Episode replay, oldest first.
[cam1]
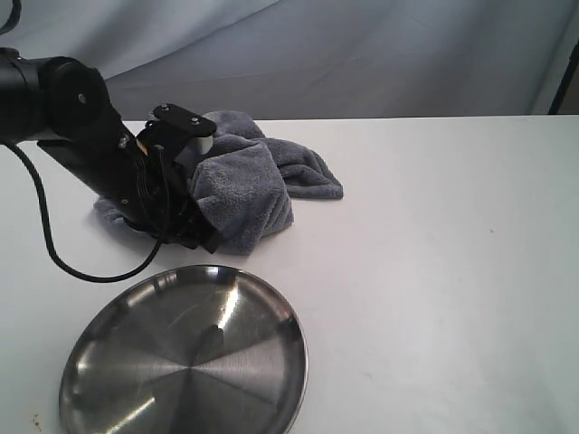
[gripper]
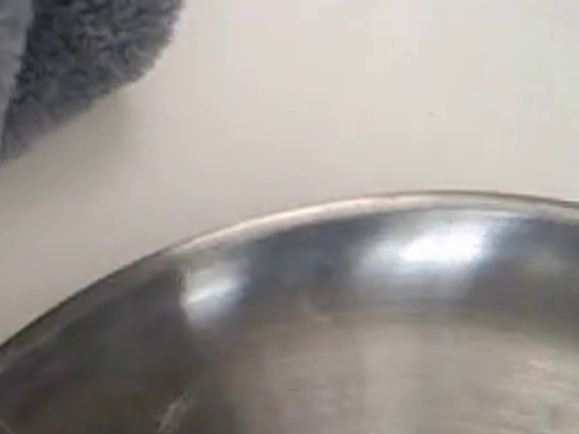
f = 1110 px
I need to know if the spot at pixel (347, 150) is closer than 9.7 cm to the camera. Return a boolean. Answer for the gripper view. false
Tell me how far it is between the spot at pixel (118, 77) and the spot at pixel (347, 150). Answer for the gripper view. roughly 5.2 cm
